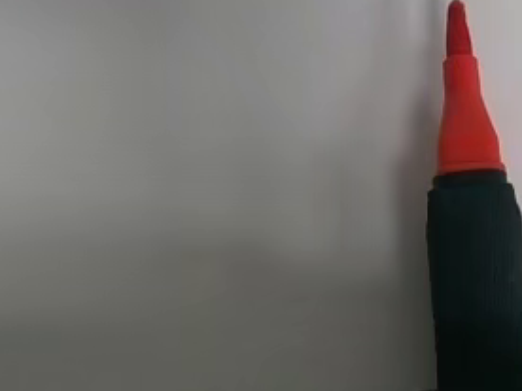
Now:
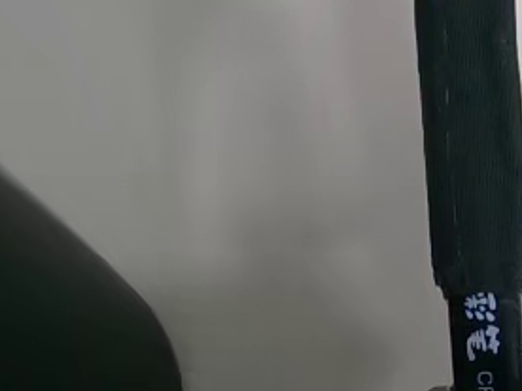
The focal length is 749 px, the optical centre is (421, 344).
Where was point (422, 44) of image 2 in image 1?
moved
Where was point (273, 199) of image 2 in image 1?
out of view
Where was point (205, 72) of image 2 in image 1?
out of view
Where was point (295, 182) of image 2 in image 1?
out of view
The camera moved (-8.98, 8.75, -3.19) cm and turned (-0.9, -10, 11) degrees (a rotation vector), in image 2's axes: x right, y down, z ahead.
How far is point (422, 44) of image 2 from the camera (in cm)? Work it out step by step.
In image 1: it moved, so can't triangulate
Depth by eye ≈ 9.9 cm
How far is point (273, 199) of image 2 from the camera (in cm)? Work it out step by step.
In image 1: out of view, so can't triangulate
Depth by eye ≈ 12.9 cm
